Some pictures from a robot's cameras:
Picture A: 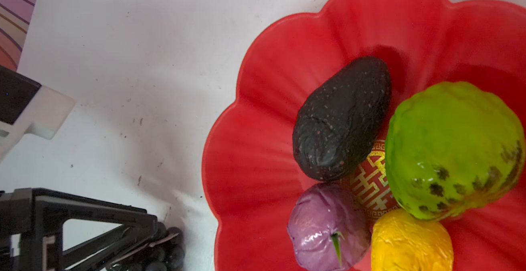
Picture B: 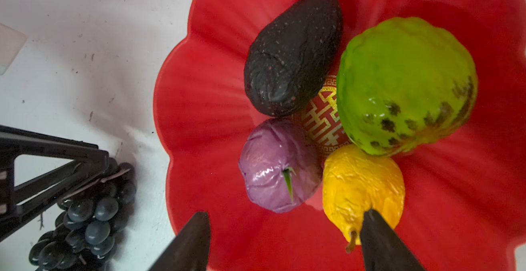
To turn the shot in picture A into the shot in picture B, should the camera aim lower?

yes

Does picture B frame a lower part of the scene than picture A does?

yes

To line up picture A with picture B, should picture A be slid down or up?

up

